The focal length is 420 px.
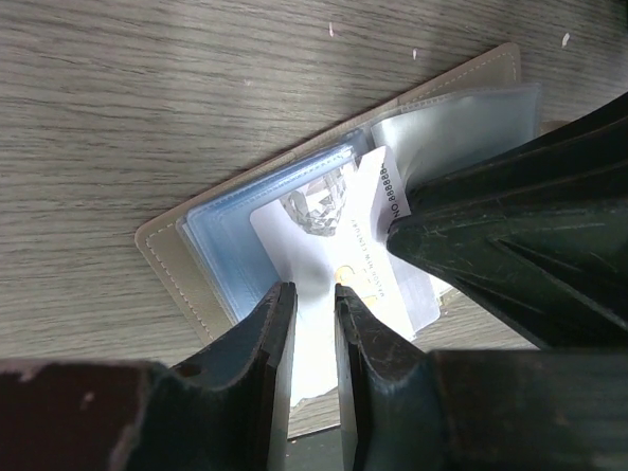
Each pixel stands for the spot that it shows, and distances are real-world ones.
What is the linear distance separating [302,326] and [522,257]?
82mm

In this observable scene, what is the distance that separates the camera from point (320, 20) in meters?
0.13

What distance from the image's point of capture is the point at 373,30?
0.14 meters

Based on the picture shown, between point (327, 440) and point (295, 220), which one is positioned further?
point (327, 440)

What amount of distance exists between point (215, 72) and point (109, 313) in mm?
84

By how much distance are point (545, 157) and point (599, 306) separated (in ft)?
0.16

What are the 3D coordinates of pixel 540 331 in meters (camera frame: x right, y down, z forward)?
(0.073, 0.031, 0.131)

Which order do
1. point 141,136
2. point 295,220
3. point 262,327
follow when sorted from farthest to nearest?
point 295,220, point 141,136, point 262,327

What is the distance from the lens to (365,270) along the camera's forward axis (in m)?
0.16

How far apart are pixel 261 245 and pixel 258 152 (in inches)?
1.21

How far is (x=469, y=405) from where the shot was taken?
0.103ft

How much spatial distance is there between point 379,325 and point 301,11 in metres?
0.10

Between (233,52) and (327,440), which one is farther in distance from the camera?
(327,440)

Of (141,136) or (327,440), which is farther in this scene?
(327,440)

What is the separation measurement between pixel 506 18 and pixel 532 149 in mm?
62

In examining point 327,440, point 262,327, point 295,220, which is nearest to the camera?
point 262,327

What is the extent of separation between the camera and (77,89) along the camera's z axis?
111mm

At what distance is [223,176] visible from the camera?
13.6 cm

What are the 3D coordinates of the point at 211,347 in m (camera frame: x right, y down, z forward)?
(-0.022, 0.024, 0.088)

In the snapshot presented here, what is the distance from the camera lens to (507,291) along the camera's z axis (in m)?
0.14

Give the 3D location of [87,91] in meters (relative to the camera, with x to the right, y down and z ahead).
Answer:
(-0.061, -0.039, 0.112)

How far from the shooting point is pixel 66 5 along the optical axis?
104 millimetres

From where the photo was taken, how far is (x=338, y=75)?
0.14 m
